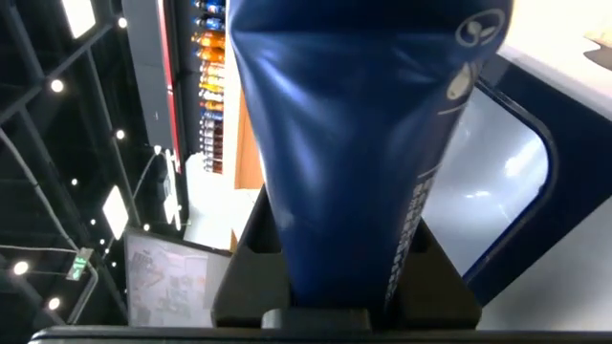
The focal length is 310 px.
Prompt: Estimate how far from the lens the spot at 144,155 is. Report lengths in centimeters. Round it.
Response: roughly 424 centimeters

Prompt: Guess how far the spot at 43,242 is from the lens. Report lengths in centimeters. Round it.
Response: roughly 314 centimeters

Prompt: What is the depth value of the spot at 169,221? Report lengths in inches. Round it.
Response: roughly 178 inches

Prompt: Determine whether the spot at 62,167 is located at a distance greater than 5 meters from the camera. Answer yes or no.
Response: no

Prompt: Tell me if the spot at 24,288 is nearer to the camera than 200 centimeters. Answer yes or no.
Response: no

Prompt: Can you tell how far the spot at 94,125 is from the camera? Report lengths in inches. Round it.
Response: roughly 144 inches

